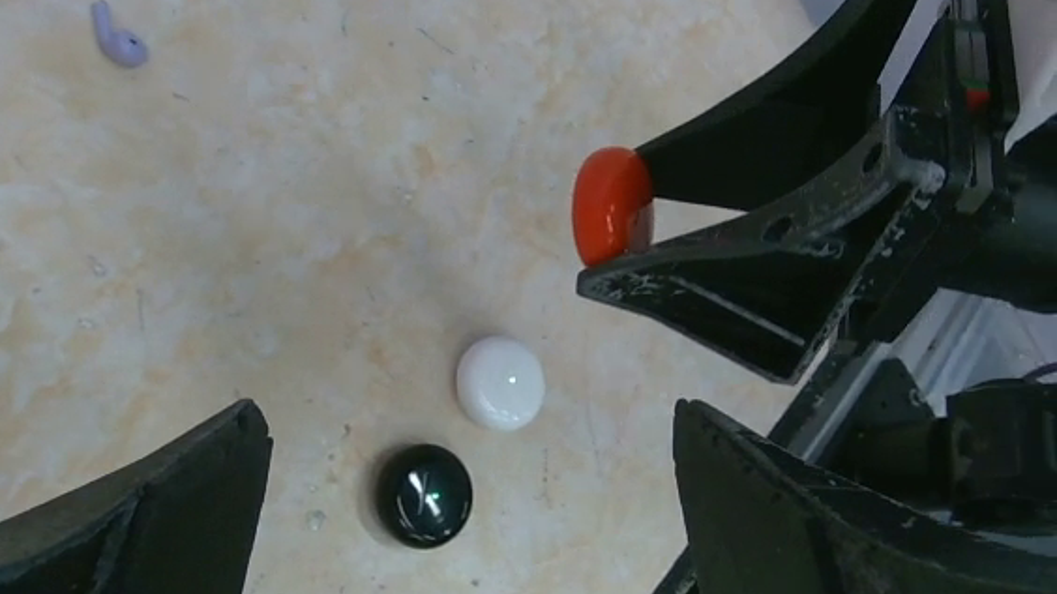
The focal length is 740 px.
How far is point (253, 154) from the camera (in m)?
0.35
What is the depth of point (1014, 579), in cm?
6.1
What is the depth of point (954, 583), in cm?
6.2
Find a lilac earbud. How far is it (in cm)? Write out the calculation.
Pixel: (122, 47)
Endpoints: (92, 14), (138, 64)
Size in pixels = sqrt((138 - 92)**2 + (64 - 14)**2) = 68 px
Physical size ~ 2.9 cm
Distance from the camera = focal length * physical size / size in pixels = 740 * 2.9 / 68 = 31.6 cm
